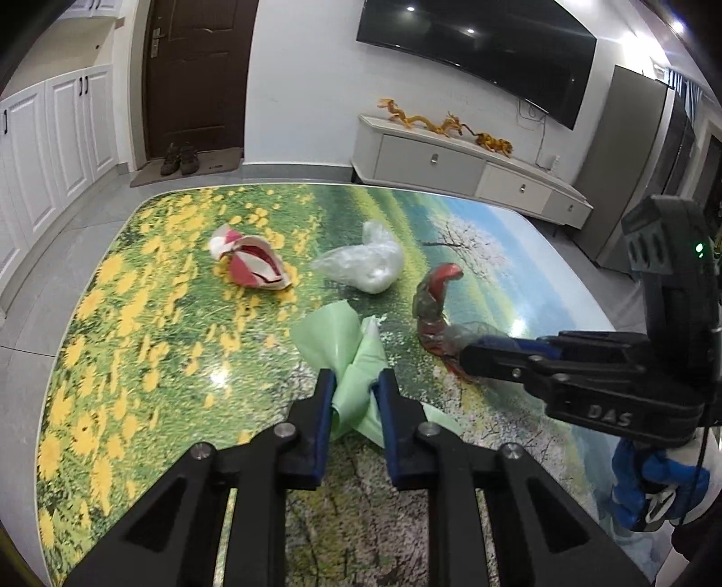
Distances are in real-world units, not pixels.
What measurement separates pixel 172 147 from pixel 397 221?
1.82 m

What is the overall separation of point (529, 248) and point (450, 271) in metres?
0.27

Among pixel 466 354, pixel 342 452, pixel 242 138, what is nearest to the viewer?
pixel 342 452

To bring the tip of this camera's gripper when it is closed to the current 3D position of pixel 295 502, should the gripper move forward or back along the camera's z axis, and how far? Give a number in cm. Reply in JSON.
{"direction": "back", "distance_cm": 2.6}

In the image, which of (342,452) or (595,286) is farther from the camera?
(595,286)

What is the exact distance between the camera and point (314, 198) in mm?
301

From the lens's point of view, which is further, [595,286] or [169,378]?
[595,286]

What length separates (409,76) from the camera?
1.06m

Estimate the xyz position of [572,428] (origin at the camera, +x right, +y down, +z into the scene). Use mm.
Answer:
(166, 96, 149)

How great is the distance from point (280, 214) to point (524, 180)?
1.61 metres

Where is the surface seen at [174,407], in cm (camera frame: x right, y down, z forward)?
(-10.2, 5.8, 12.3)

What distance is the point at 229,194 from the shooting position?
11.16 inches

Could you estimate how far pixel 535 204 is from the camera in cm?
143.7

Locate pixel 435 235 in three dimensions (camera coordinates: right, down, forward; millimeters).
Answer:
(85, -75, 289)

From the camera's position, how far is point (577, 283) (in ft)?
0.97

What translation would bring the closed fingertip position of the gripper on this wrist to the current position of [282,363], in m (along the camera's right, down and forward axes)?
(-0.044, 0.000, 0.026)

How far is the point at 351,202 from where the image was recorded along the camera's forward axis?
0.30 metres

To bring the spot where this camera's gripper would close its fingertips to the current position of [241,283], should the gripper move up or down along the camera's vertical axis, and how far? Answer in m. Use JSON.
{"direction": "up", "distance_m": 0.049}

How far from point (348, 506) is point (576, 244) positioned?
247.3 centimetres

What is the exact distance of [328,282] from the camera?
21.0 cm

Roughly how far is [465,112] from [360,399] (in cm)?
170.7

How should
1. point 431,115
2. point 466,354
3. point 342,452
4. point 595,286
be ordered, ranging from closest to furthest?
point 342,452, point 466,354, point 431,115, point 595,286

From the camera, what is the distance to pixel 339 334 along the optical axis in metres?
0.13

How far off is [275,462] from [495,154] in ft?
5.41

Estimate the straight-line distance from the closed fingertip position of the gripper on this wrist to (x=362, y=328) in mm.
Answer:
25

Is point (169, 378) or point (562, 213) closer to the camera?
point (169, 378)

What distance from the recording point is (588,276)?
139.8cm
